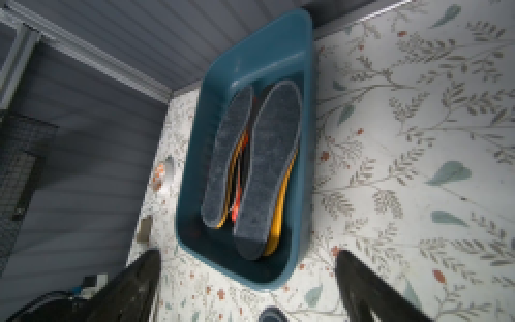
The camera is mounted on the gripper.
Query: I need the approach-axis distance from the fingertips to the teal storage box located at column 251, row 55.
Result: 322 millimetres.
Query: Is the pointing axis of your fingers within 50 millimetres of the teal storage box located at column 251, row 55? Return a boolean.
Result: False
